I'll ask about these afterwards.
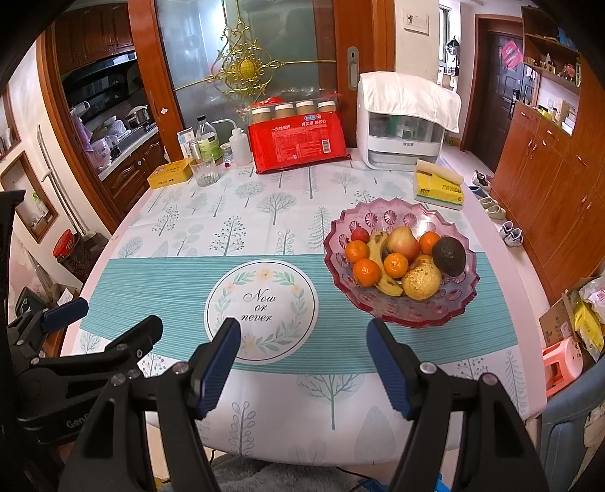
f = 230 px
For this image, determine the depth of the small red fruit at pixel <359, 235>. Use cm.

39.9

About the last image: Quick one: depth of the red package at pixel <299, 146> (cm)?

62.6

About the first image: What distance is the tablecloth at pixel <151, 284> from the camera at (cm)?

44.0

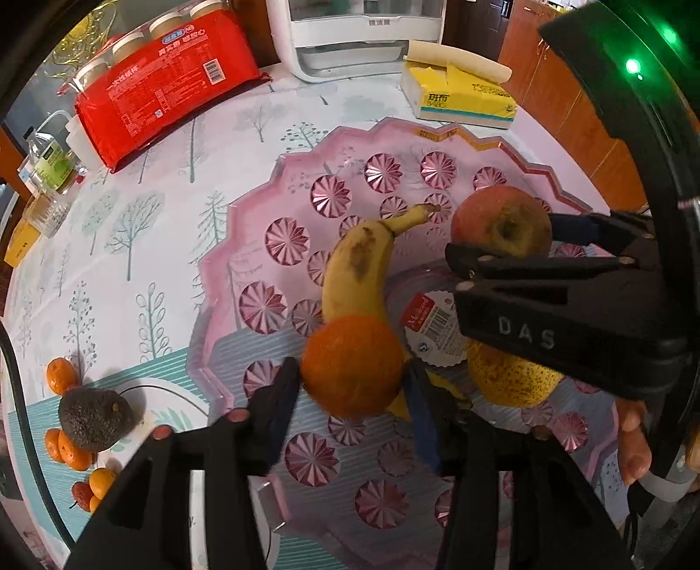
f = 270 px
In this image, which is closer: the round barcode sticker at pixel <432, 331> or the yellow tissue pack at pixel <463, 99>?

round barcode sticker

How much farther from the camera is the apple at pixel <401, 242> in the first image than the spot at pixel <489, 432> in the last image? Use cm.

31.3

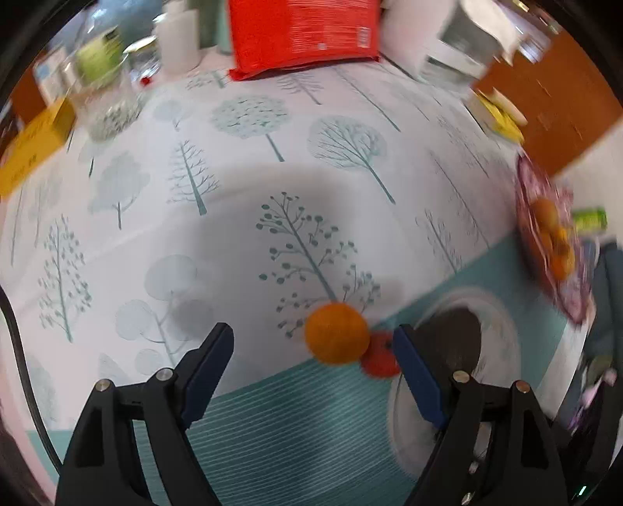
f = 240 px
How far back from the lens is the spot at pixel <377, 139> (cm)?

24.3

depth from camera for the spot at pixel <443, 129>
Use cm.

29.4

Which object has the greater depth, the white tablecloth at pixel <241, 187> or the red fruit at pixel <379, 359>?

white tablecloth

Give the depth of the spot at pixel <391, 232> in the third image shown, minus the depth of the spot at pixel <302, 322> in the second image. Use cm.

4.7

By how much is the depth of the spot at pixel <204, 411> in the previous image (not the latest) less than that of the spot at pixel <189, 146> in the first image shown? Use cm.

55.3

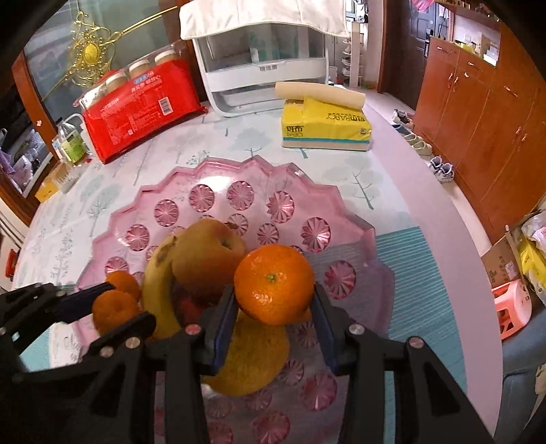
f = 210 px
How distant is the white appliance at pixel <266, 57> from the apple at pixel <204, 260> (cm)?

37.5

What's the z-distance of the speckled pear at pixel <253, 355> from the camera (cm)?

11.1

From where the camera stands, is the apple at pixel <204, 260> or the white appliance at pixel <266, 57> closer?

apple

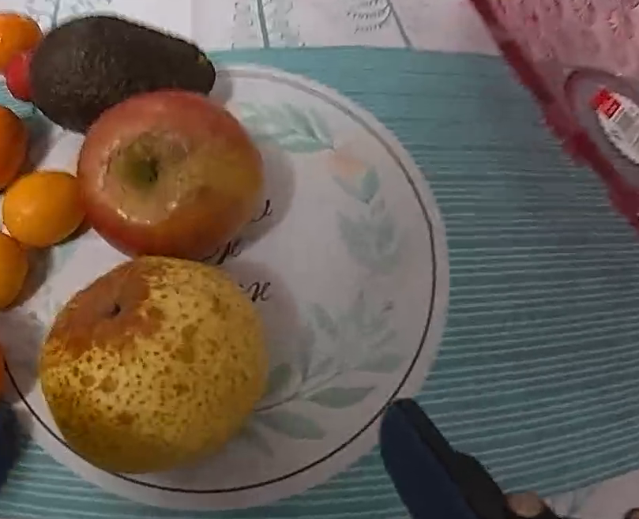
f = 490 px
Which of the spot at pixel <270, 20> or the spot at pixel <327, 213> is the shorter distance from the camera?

spot at pixel <327, 213>

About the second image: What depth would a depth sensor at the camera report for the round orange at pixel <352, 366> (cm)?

9.8

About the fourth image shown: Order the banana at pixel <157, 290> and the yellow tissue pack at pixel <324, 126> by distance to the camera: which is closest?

banana

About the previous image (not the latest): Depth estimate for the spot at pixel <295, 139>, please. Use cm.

29.2

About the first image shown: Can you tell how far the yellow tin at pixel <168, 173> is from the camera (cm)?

69.1

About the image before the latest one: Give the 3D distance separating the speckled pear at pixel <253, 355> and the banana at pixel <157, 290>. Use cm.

10.7

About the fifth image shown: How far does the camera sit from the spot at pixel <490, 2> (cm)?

17.6

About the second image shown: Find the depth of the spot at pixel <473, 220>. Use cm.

13.3

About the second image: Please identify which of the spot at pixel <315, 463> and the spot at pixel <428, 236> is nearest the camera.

spot at pixel <315, 463>

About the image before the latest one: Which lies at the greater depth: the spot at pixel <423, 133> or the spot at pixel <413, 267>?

spot at pixel <423, 133>

